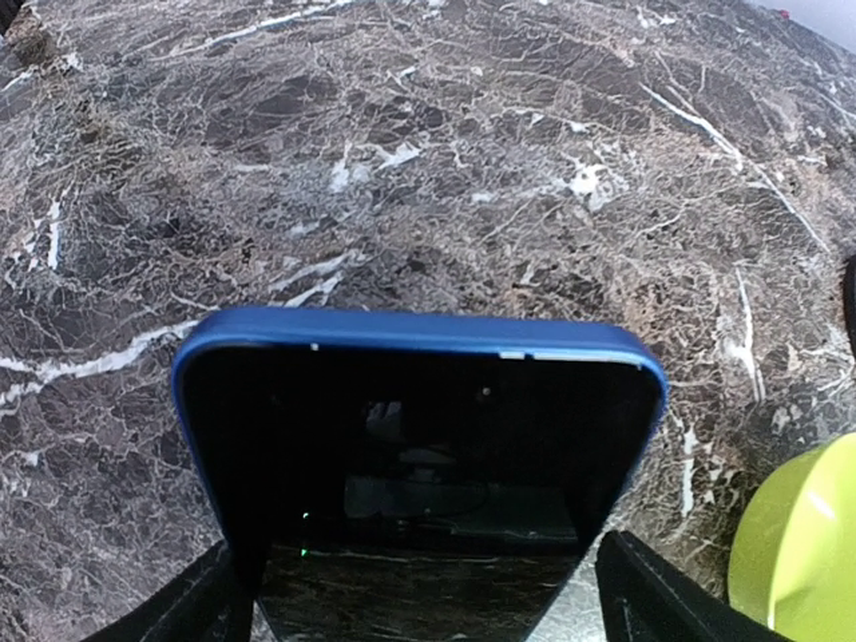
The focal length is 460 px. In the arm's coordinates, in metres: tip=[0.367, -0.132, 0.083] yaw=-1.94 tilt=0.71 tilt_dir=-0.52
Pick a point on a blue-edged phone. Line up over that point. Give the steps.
Blue-edged phone: pixel (415, 474)
Spot straight below the gripper: (427, 566)
Error right in the picture: about -0.006 m
Error up in the picture: about 0.022 m
Picture right, in the arm's axes = (cos(yaw), sin(yaw)) = (cos(-1.94), sin(-1.94)) = (-0.361, -0.933)
Picture up, in the arm's axes = (-sin(yaw), cos(yaw)) = (0.933, -0.361)
Move = error right * picture right + error up * picture up = -0.006 * (-0.361, -0.933) + 0.022 * (0.933, -0.361) = (0.023, -0.002) m
New position = tip + move = (0.367, -0.132) + (0.023, -0.002) = (0.390, -0.134) m
Distance to move = sqrt(0.023^2 + (-0.002)^2) = 0.023 m
Lined up before moving (within 0.02 m)? 0.023 >= 0.02, so no
